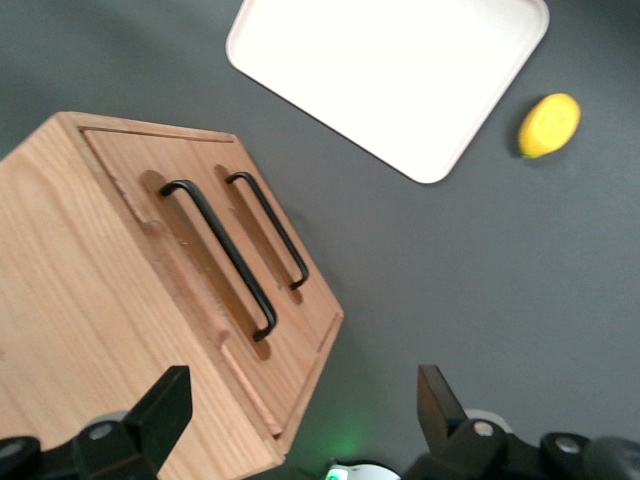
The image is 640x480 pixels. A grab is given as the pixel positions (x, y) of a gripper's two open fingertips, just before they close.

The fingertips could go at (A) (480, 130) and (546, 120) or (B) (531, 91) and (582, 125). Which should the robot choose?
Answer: B

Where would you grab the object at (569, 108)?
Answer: [[520, 108], [568, 143]]

